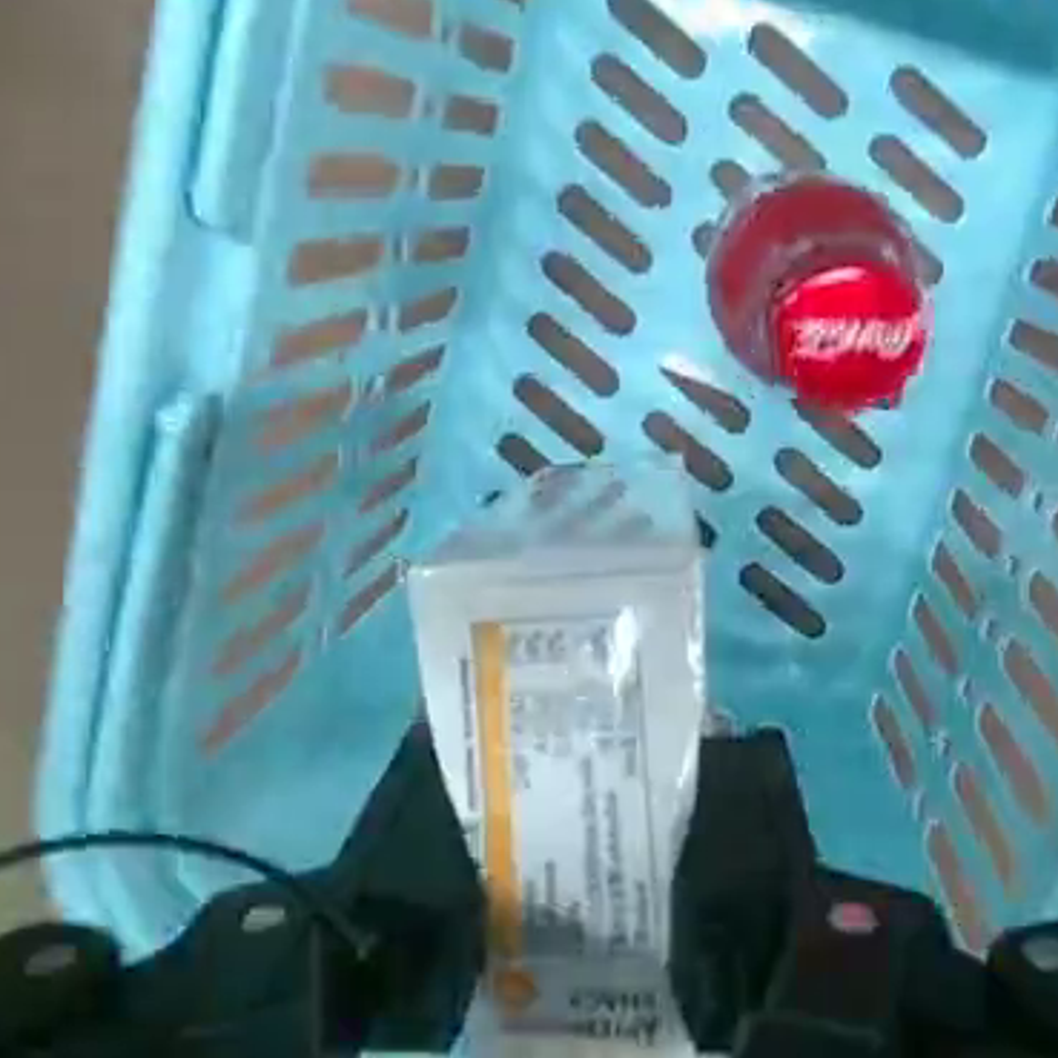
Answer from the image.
Query: Estimate how far from the lens the red cap at (847, 328) is.
Result: Roughly 19.0 cm from the viewpoint.
Query: how wide the red cap at (847, 328) is?
Result: roughly 2.7 cm
